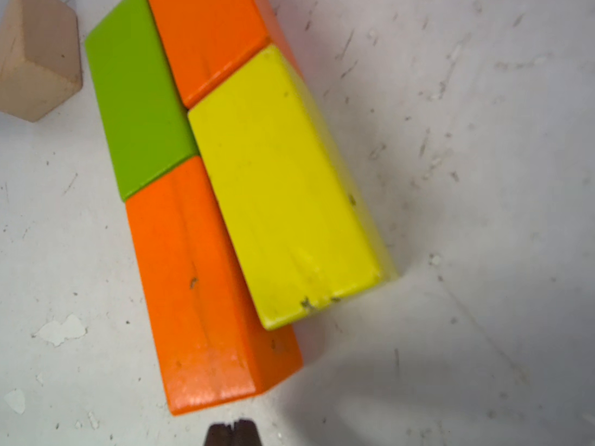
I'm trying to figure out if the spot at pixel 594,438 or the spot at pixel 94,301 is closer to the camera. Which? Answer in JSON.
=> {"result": "spot at pixel 594,438"}
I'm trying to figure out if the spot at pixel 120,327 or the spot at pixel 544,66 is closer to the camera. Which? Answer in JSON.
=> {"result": "spot at pixel 544,66"}
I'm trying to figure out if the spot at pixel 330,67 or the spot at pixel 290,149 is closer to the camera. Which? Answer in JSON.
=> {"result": "spot at pixel 290,149"}
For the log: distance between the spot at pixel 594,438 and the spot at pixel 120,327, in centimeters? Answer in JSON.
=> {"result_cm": 14}
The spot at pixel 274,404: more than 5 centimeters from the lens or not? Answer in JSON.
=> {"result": true}
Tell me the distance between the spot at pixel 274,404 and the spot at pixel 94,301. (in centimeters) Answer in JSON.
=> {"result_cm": 9}
